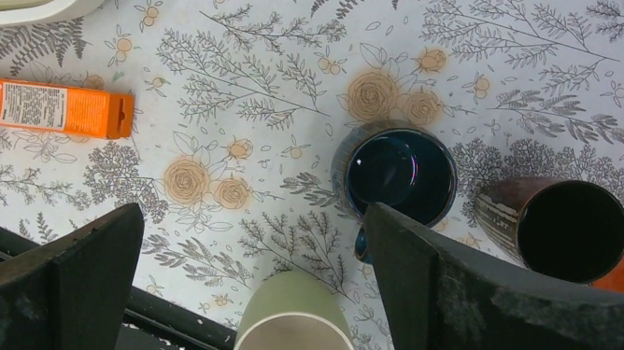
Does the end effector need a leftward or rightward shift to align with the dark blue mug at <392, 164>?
Pretty sure it's right.
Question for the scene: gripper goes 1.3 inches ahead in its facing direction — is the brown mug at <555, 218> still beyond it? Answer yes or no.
Yes.
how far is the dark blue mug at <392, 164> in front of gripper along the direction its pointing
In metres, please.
0.131 metres or so.
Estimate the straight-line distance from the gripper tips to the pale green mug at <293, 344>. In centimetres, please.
21.9 centimetres from the fingertips.
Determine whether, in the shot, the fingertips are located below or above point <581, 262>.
The fingertips appear above point <581, 262> in the shot.
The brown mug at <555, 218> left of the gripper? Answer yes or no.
No.
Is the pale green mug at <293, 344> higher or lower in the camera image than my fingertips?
The pale green mug at <293, 344> is lower in the camera image.
